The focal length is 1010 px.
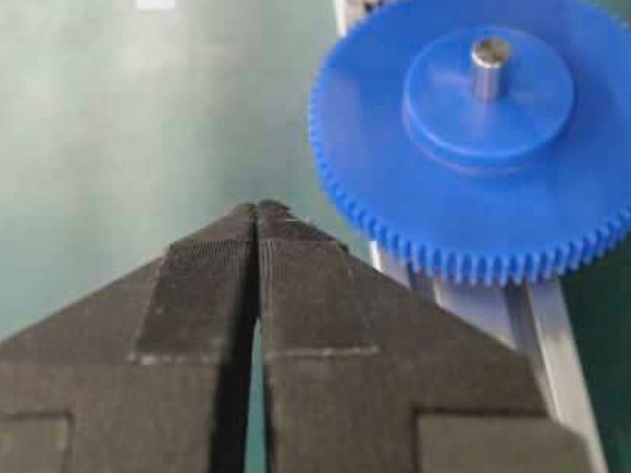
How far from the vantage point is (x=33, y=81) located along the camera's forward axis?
43.1 cm

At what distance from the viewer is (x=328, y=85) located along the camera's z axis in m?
0.35

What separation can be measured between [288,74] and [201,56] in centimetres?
4.0

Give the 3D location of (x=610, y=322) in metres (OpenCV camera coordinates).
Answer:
(0.101, 0.029, 0.350)

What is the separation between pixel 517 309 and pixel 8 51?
0.25m

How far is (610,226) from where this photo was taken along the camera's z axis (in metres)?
0.32

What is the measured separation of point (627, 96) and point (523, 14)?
0.05 meters

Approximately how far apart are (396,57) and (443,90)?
0.092 ft

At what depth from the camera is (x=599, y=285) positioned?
357mm

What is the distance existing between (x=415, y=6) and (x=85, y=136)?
146 mm

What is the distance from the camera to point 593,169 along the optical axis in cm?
32.3

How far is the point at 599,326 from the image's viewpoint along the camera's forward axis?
0.35 m

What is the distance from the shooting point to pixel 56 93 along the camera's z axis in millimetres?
426

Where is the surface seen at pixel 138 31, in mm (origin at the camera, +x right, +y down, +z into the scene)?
(-78, -90, 439)

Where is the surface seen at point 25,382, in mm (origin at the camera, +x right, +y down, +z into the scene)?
(-24, 12, 82)

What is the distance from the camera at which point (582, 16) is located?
354 mm

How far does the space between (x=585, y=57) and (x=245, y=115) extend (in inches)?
5.41

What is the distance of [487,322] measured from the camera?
33.9cm
